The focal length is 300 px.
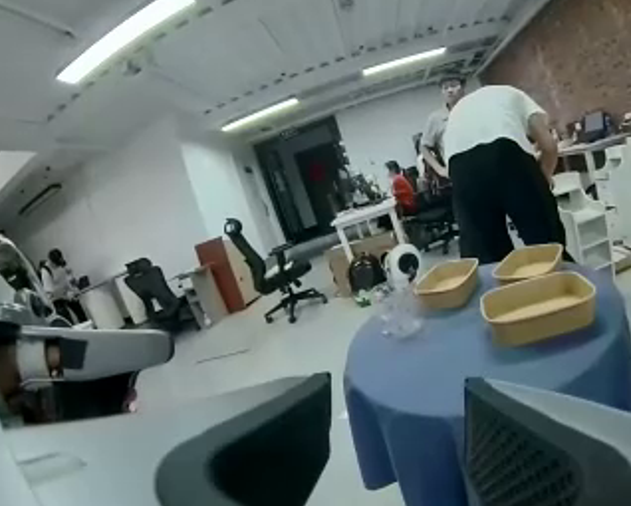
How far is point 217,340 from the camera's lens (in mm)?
3108

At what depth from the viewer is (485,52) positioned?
3.746 m

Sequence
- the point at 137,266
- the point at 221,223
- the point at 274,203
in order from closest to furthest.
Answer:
the point at 137,266
the point at 221,223
the point at 274,203

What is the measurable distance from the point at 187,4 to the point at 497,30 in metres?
4.034

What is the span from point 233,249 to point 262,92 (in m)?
2.238

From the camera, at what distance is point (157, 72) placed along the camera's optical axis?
284.6 centimetres

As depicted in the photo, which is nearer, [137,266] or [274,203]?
[137,266]

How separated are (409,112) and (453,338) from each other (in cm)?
459.5

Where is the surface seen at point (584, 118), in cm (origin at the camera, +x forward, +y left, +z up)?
(205.1, -259.3, 136.0)

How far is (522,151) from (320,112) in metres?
4.136

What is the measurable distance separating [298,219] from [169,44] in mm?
3088

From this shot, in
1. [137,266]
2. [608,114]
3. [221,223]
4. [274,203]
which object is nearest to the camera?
[608,114]

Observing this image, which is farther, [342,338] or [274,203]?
[274,203]

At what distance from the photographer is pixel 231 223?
2952 mm

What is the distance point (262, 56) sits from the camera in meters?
3.233

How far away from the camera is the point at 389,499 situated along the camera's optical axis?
0.814 m

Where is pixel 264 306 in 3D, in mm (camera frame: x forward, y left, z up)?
(3709, 613, -638)

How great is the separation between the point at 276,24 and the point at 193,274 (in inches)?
114.28

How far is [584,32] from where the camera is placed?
174.1 cm

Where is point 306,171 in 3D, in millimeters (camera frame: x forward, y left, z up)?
(4807, 169, 1292)

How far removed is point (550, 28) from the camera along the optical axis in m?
2.185

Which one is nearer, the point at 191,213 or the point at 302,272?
the point at 302,272

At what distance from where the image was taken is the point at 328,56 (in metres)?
3.590
